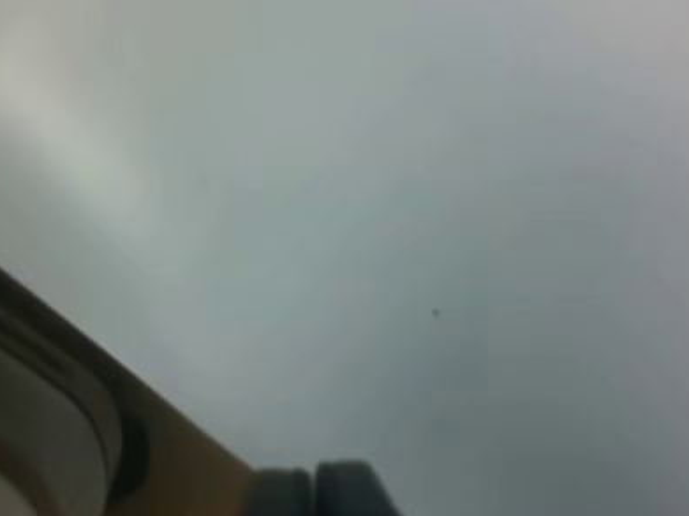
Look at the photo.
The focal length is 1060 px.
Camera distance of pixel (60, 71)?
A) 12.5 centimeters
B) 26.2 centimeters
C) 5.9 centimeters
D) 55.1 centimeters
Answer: B
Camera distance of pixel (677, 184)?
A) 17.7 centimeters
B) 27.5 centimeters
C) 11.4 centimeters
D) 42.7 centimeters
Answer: B
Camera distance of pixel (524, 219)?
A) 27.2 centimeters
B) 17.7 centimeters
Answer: A
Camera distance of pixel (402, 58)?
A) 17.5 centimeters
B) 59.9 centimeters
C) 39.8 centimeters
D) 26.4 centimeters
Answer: D
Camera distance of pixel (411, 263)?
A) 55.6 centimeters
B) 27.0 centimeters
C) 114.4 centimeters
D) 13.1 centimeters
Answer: B
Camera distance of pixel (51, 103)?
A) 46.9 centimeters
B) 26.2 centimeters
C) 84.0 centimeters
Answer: B
